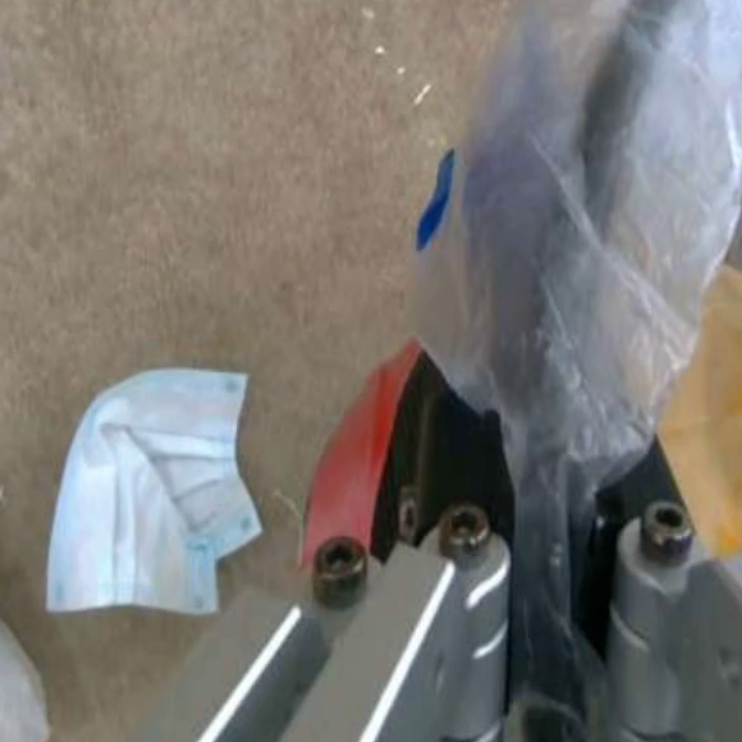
How wide is the blue-white face mask @ <154, 502> from the gripper's point of view in metres? Digits only. 0.102
please estimate depth for the blue-white face mask @ <154, 502>
Answer in metres. Digits only. 0.365
Depth reading at the plastic liner @ <682, 71> in metres? Digits only. 0.096
